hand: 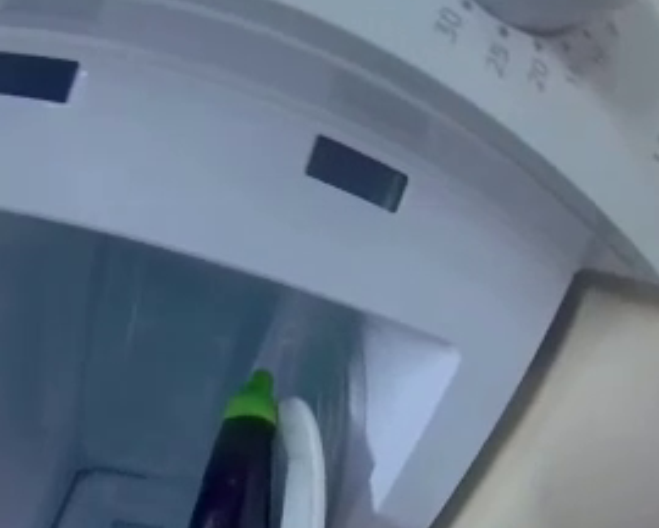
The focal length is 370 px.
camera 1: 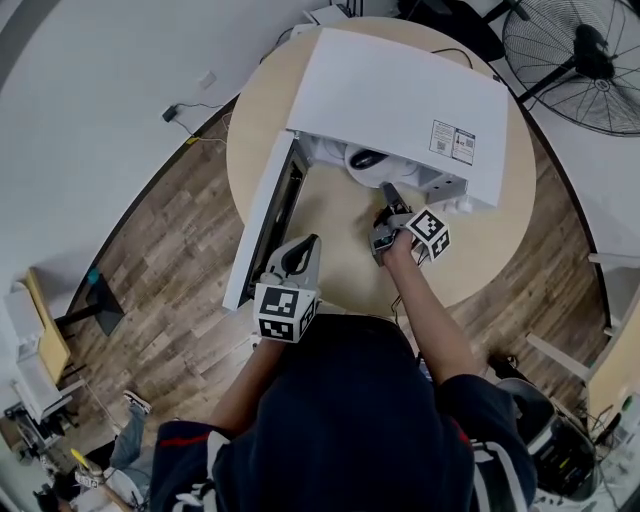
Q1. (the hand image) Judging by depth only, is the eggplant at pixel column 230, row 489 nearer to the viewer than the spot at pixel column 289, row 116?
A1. No

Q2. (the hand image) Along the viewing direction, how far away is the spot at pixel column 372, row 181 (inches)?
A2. About 3.7 inches.

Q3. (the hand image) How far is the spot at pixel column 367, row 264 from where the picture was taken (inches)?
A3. 3.9 inches or so.

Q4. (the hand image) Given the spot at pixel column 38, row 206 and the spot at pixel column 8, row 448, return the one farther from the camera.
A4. The spot at pixel column 8, row 448 is further.

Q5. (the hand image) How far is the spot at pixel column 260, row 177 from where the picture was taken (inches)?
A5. It's roughly 3.4 inches from the lens.

